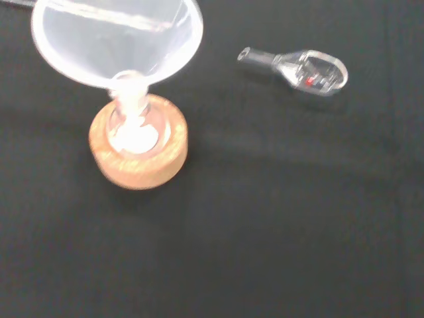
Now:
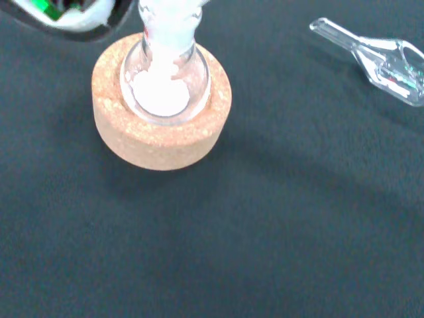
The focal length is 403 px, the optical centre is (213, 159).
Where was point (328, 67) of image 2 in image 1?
[259, 81]
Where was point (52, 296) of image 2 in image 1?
[98, 284]
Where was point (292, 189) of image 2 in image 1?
[245, 178]
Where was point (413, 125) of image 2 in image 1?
[330, 108]
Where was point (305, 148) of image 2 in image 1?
[251, 147]
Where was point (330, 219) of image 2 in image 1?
[276, 192]
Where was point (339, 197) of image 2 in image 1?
[280, 175]
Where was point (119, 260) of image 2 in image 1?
[136, 253]
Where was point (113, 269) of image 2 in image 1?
[133, 259]
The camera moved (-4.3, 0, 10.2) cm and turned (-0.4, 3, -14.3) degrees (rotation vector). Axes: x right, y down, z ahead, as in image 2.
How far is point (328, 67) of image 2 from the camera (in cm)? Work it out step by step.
Same point in image 1: (259, 81)
Lens distortion: small
Corrected for the turn = (259, 81) rotated by (0.4, -3, 14.3) degrees = (256, 90)
Shift in x = 256 − 328 = -72 px
Pixels from centre = 256 − 213 = 43 px
Depth = (focal length × move right − pixels from centre × move ahead) ÷ shift = (403 × (-4.3) − 43 × 10.2) ÷ (-72) = (-1732.9 − 438.6) ÷ (-72) = -2171.5 ÷ (-72) = 30.2 cm
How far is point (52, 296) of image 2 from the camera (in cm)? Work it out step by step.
Same point in image 1: (98, 284)
Lens distortion: small
Corrected for the turn = (98, 284) rotated by (0.4, -3, 14.3) degrees = (48, 248)
Shift in y = 248 − 296 = -48 px
Pixels from centre = 248 − 159 = 89 px
Depth = (focal length × move down − pixels from centre × move ahead) ÷ shift = (403 × 0 − 89 × 10.2) ÷ (-48) = (0 − 907.8) ÷ (-48) = -907.8 ÷ (-48) = 18.9 cm
